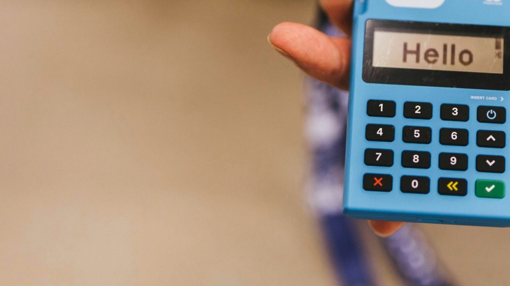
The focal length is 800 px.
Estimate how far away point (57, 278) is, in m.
0.41
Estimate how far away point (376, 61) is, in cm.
31.0
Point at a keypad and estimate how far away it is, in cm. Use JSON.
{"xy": [433, 158], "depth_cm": 30.3}
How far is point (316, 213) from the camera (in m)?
0.44
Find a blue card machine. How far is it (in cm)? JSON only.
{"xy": [437, 94], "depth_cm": 30.7}
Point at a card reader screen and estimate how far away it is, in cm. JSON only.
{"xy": [438, 54], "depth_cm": 31.0}
